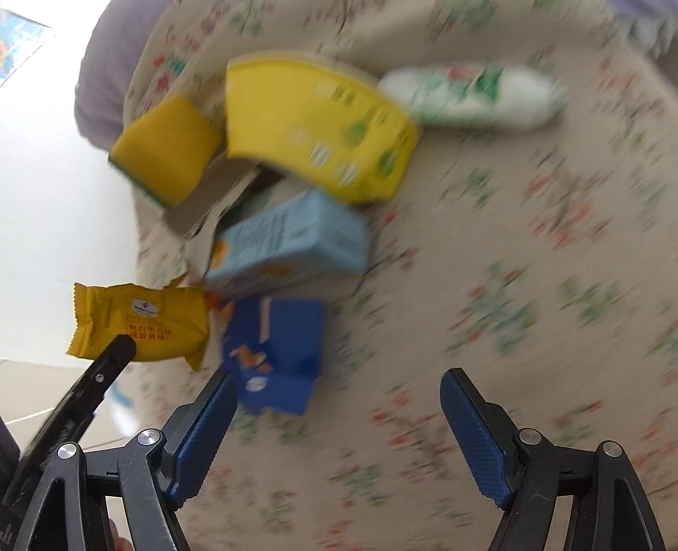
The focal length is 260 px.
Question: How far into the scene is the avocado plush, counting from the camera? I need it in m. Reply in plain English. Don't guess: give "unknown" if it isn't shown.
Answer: unknown

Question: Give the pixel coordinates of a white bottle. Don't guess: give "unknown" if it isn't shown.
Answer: 470,100

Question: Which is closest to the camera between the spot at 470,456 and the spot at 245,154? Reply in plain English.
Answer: The spot at 470,456, by the look of it.

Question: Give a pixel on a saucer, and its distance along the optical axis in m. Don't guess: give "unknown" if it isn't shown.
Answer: unknown

